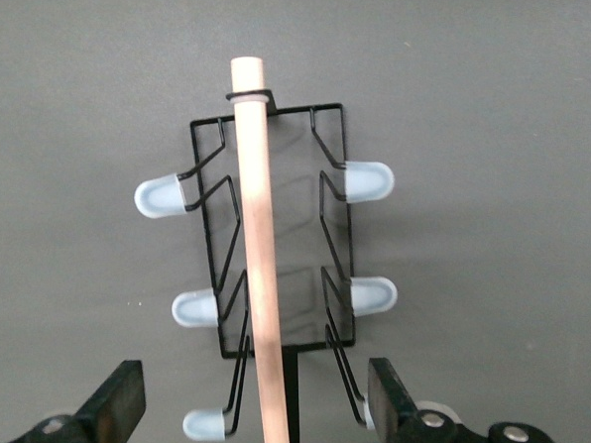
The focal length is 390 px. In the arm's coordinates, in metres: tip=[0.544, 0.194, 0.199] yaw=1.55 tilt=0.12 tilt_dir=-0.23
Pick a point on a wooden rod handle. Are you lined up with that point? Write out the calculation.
Wooden rod handle: pixel (251, 120)
Spot straight below the gripper: (262, 351)
Offset right in the picture: about -0.001 m
Offset up in the picture: about 0.111 m
Picture right, in the arm's axes = (cos(yaw), sin(yaw)) = (cos(1.55), sin(1.55)) = (0.021, 1.000)
Picture up, in the arm's axes = (-sin(yaw), cos(yaw)) = (-1.000, 0.021)
Move = offset right * picture right + offset up * picture up = -0.001 * (0.021, 1.000) + 0.111 * (-1.000, 0.021) = (-0.111, 0.001) m
New position = tip + move = (0.544, 0.194) + (-0.111, 0.001) = (0.433, 0.195) m
Distance to move = sqrt((-0.111)^2 + 0.001^2) = 0.111 m
Lined up (within 0.02 m)? 0.111 >= 0.02, so no
